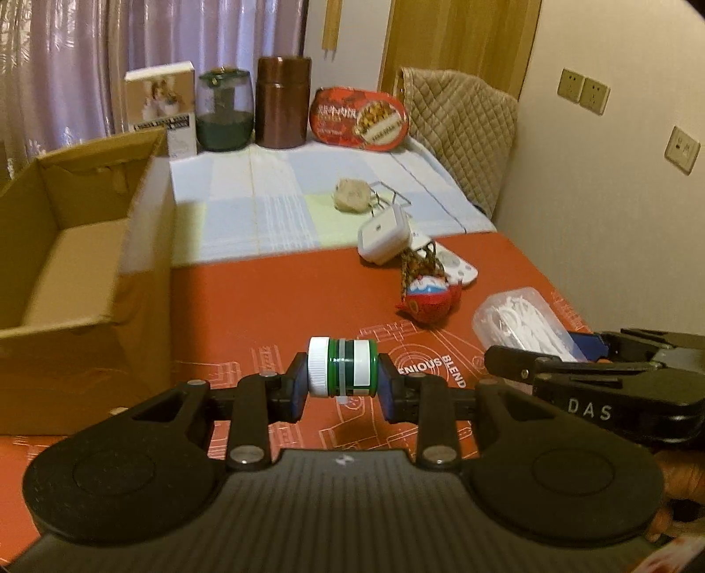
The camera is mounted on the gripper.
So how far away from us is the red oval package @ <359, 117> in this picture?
around 63.0 centimetres

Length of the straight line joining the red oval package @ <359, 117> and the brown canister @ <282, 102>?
around 16.5 centimetres

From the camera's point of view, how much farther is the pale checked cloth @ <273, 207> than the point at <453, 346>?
around 14.7 centimetres

